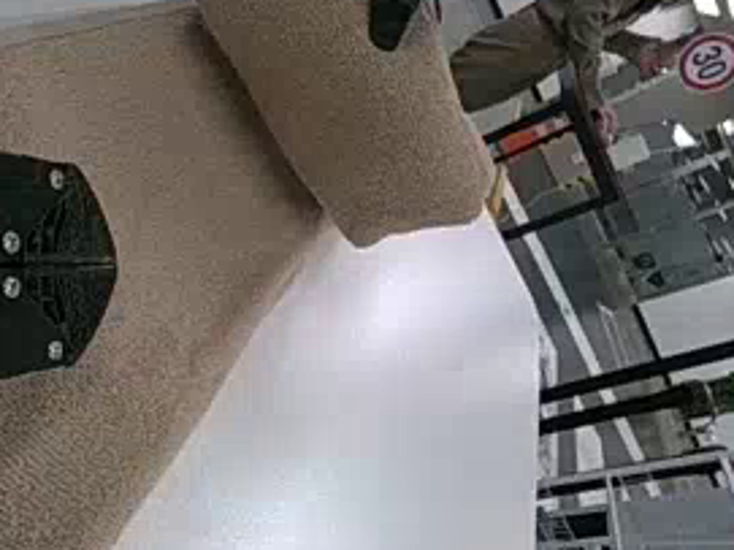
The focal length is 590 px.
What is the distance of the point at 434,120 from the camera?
0.277m

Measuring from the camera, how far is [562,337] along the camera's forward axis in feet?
17.111

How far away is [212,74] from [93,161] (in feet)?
0.370

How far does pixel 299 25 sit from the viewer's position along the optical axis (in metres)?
0.264

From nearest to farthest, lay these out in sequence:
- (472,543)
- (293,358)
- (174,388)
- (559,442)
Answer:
(174,388), (293,358), (472,543), (559,442)

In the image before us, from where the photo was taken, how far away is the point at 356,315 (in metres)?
0.395

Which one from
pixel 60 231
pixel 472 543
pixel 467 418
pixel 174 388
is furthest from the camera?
pixel 467 418

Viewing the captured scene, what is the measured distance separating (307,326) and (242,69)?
0.478 feet

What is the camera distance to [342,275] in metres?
0.400

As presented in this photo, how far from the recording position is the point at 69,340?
0.161 m

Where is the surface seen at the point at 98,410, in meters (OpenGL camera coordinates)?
(-0.091, -0.046, -0.192)

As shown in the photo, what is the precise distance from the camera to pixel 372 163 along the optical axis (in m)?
0.291

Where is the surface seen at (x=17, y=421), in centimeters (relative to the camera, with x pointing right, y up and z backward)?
(-10.5, -4.4, -16.8)

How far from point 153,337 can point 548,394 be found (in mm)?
2082

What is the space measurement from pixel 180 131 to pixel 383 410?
0.215 meters

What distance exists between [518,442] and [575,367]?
16.342 feet

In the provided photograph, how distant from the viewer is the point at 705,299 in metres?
7.227

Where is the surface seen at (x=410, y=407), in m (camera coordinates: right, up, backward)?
(0.029, -0.092, -0.417)

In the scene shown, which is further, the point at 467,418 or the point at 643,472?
the point at 643,472

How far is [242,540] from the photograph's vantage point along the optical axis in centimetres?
24.3

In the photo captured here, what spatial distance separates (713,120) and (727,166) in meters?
0.538

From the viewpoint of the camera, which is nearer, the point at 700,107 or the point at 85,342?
the point at 85,342

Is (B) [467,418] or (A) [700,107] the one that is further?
(A) [700,107]
